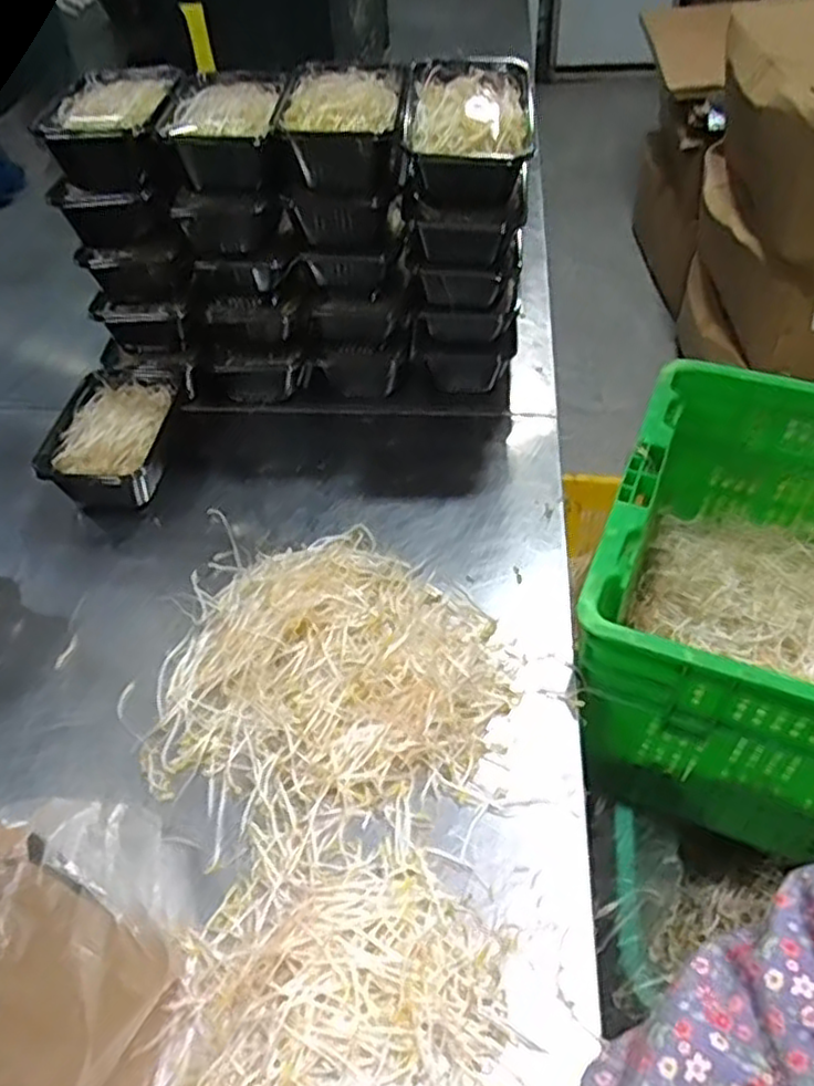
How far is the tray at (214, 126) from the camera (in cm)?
79.9
